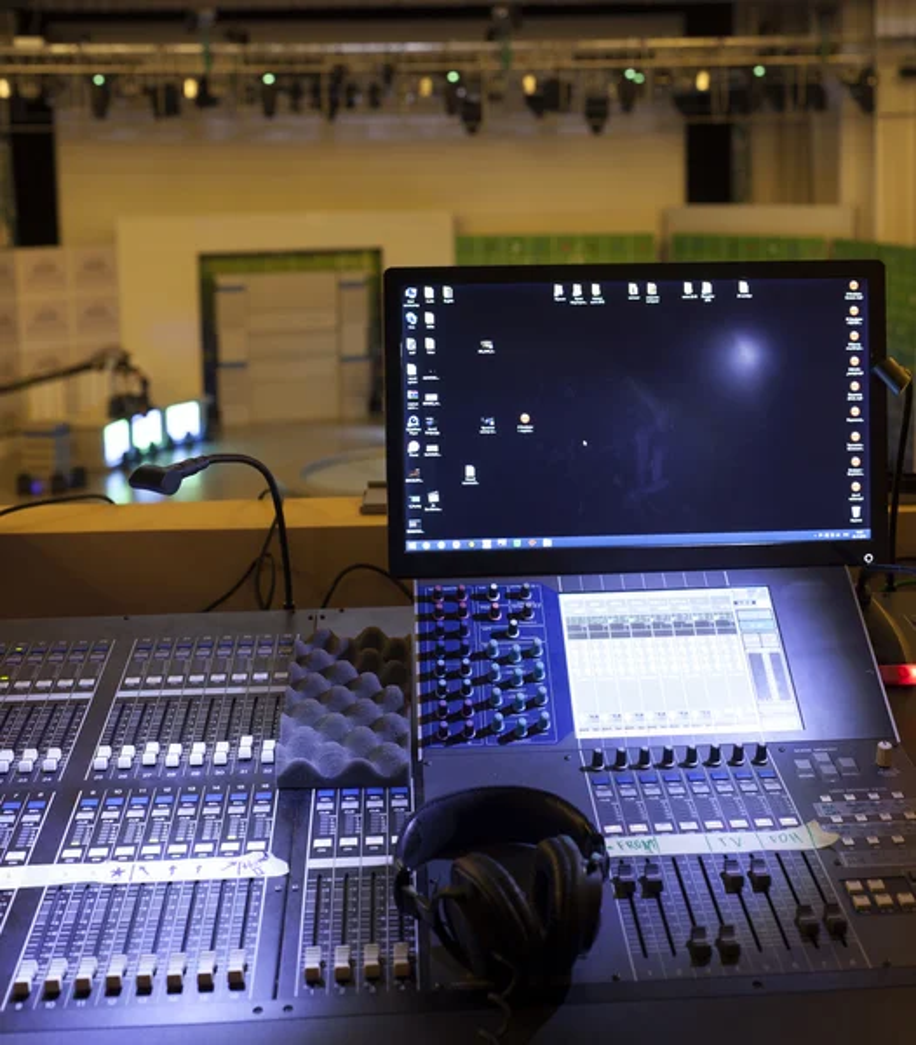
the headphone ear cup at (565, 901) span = 0.10 metres
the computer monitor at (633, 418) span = 0.47 metres
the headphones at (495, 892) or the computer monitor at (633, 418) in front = The headphones
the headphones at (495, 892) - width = 0.17 metres
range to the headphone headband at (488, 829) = 1.92 metres
